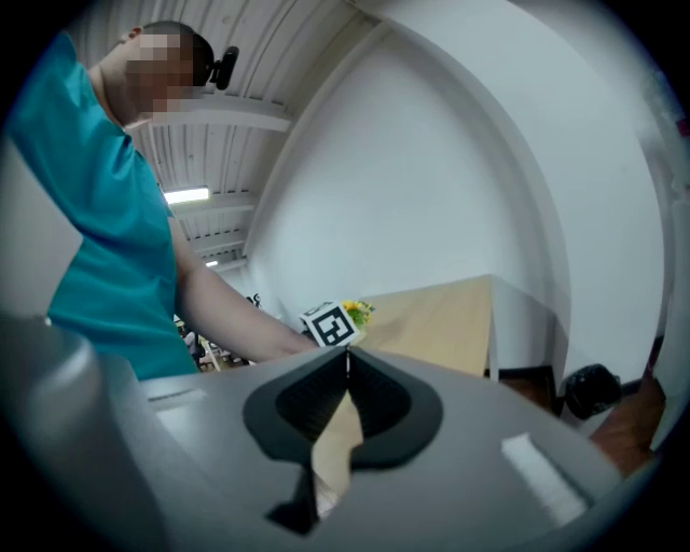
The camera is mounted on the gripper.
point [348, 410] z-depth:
30.4 cm
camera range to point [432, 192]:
79.1 cm
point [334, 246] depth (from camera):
149.7 cm
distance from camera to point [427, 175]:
78.0 cm
